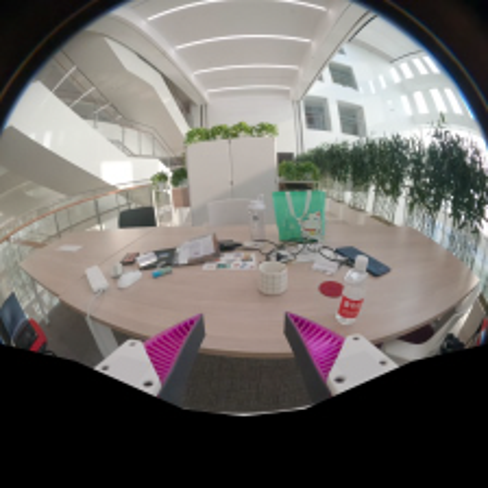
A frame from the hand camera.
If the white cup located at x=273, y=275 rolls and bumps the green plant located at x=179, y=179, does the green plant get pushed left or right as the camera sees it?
Left.

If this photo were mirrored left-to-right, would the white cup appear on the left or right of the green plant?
Left.

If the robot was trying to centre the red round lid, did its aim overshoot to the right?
No.

